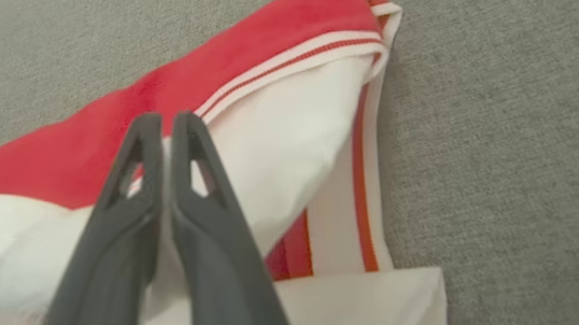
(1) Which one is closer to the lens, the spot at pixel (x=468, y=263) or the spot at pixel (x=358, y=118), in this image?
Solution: The spot at pixel (x=468, y=263)
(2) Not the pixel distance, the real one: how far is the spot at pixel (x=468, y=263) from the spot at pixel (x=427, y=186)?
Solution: 0.9 inches
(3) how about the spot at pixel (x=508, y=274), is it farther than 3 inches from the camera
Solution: Yes
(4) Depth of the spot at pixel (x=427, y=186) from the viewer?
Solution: 6.4 inches
